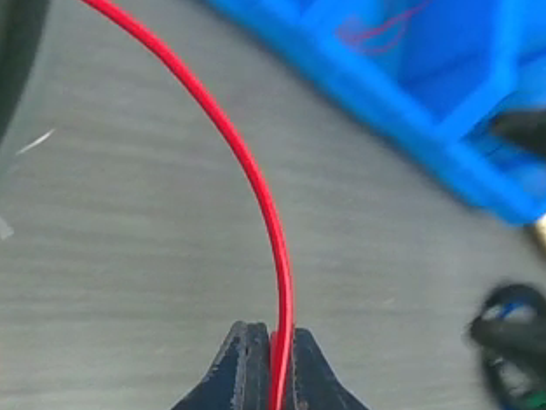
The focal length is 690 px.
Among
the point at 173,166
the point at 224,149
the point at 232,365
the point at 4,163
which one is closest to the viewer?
the point at 232,365

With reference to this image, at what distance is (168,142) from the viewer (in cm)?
46.7

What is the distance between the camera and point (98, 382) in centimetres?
39.5

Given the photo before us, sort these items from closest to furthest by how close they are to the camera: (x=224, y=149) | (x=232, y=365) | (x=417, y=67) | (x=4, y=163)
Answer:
(x=232, y=365) < (x=4, y=163) < (x=224, y=149) < (x=417, y=67)

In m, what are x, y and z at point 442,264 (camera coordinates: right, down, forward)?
(0.156, 0.055, 0.629)

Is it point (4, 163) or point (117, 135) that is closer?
point (4, 163)

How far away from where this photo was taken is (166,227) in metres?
0.450

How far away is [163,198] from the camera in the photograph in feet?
1.490

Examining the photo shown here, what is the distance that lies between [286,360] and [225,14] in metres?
0.447

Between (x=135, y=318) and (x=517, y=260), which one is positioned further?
(x=517, y=260)

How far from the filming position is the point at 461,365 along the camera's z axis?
2.009 feet

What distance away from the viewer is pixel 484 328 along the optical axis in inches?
8.34

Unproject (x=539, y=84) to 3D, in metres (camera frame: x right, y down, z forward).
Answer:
(0.277, -0.124, 0.712)

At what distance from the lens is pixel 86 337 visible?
1.304 feet

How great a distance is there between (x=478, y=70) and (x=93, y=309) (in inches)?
14.04

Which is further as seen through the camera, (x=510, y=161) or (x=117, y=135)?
(x=510, y=161)

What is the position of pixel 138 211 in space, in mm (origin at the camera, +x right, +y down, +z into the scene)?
(-86, 5, 440)

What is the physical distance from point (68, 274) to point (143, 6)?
0.644 feet

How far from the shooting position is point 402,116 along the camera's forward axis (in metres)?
0.557

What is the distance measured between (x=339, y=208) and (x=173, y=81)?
0.555 ft

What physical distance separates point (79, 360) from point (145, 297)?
5.8 cm

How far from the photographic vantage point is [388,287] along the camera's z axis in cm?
57.4

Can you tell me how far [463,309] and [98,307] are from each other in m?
0.364
